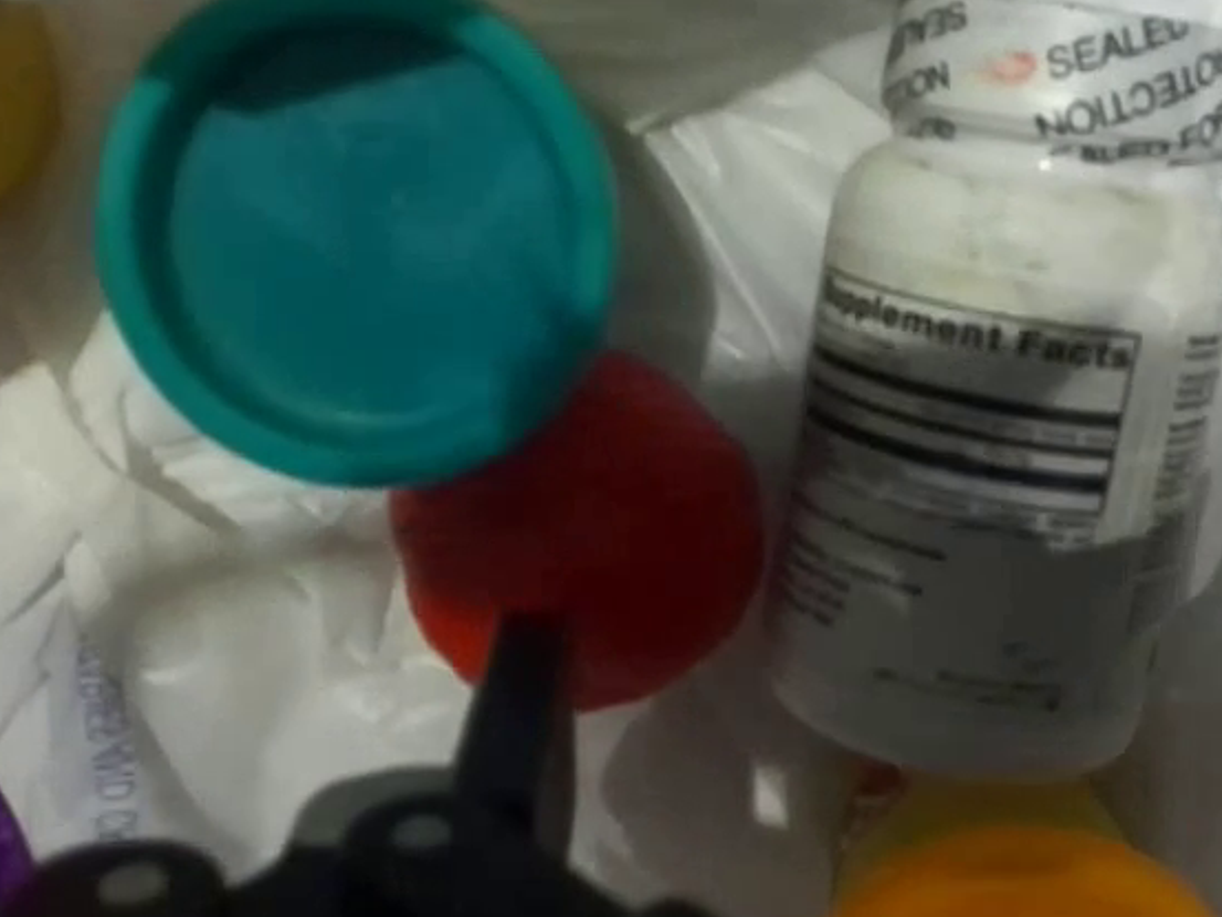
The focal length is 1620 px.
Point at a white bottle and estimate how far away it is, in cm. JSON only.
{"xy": [1028, 286], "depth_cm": 16.4}
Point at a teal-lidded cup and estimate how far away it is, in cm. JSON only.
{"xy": [352, 241], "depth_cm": 16.2}
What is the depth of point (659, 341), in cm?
20.8
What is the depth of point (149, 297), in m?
0.160
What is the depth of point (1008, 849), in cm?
17.5
